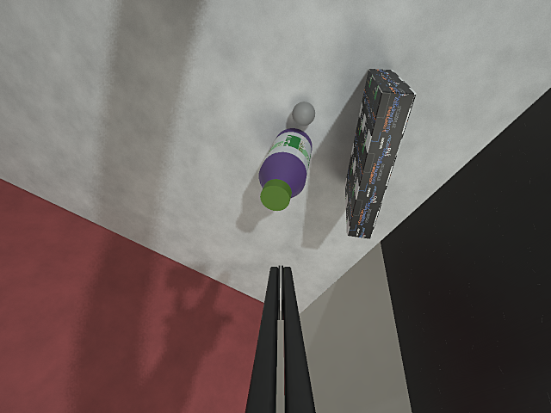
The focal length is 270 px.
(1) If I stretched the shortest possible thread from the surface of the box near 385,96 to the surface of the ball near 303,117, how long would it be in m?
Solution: Roughly 0.053 metres
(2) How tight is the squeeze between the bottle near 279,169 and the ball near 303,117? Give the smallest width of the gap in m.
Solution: Roughly 0.011 metres
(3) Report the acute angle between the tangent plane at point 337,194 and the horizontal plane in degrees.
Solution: Roughly 0 deg
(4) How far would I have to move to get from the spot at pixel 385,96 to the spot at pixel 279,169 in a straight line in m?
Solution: Roughly 0.115 metres
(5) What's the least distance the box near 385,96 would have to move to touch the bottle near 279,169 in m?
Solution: Roughly 0.052 metres
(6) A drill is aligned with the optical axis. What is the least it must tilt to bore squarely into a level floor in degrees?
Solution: Roughly 37 deg
